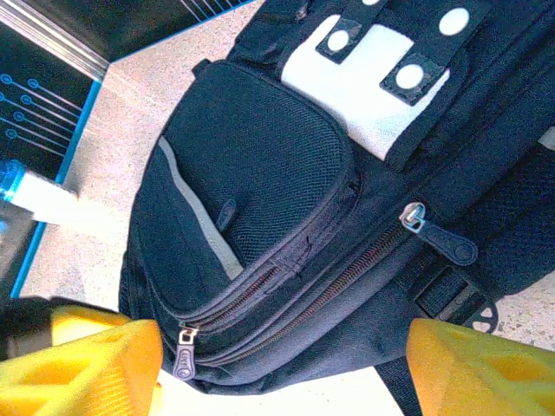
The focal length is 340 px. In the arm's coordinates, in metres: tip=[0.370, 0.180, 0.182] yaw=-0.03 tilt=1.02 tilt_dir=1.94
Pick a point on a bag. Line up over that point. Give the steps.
Bag: at (260, 173)
Where the gripper would land: (401, 352)
Offset right in the picture ≈ -0.058 m
Offset up in the picture ≈ 0.106 m
Picture right, in the arm's axes = (cos(yaw), sin(yaw)) = (cos(-0.03), sin(-0.03)) = (1.000, -0.030)
Picture up, in the arm's axes = (-sin(yaw), cos(yaw)) = (0.030, 1.000)
Move = offset right × picture right + offset up × picture up = -0.058 × (1.000, -0.030) + 0.106 × (0.030, 1.000) = (-0.055, 0.108) m
New position = tip + move = (0.370, 0.180) + (-0.055, 0.108) = (0.315, 0.288) m
Distance to move = √((-0.055)² + 0.108²) = 0.121 m
Already lined up (within 0.02 m)? 0.121 ≥ 0.02, so no
